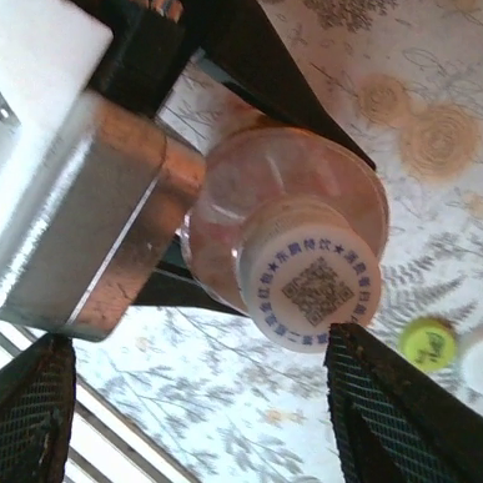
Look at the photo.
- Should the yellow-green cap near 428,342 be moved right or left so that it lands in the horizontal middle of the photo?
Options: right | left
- left
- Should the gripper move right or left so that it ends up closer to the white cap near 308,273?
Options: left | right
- right
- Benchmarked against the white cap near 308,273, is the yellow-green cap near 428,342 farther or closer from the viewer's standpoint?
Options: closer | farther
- farther
